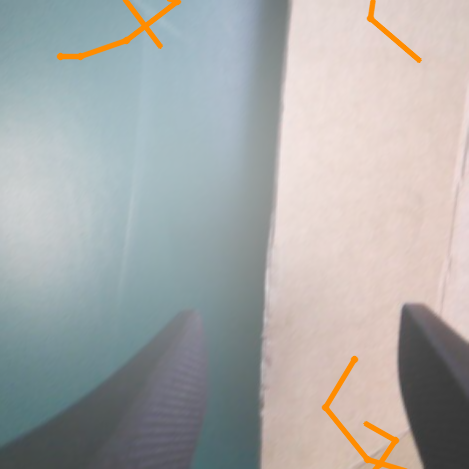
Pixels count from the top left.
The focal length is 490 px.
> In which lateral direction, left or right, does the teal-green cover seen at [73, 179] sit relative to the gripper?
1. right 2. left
2. left
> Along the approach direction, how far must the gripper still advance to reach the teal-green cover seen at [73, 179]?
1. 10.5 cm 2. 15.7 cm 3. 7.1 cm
3. 7.1 cm
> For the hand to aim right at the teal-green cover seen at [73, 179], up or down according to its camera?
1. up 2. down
1. up
